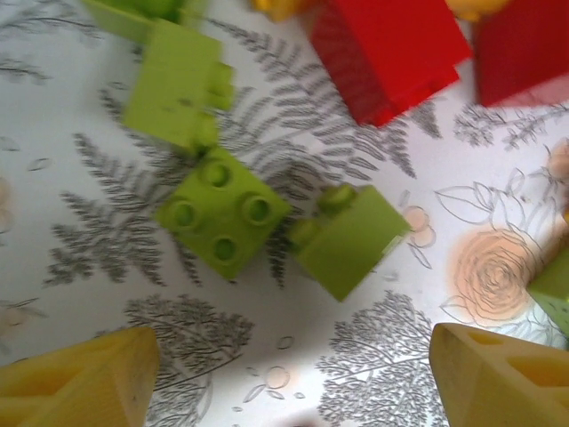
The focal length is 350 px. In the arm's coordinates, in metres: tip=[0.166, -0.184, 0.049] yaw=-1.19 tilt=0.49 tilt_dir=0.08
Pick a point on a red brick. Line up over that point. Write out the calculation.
Red brick: at (387, 49)
Where the gripper would land: (277, 306)
Error right in the picture ≈ 0.030 m
Error up in the picture ≈ 0.083 m
Picture right, in the arm's axes = (cos(yaw), sin(yaw)) = (cos(-1.19), sin(-1.19)) = (0.372, -0.928)
Picture up, in the arm's axes = (-sin(yaw), cos(yaw)) = (0.928, 0.372)
Move = error right × picture right + error up × picture up = 0.030 × (0.372, -0.928) + 0.083 × (0.928, 0.372) = (0.088, 0.003) m
Goal = tip + move = (0.166, -0.184) + (0.088, 0.003) = (0.254, -0.181) m
Length of the move = √(0.088² + 0.003²) = 0.088 m
Lined up to begin with (within 0.02 m)? 0.088 ≥ 0.02, so no
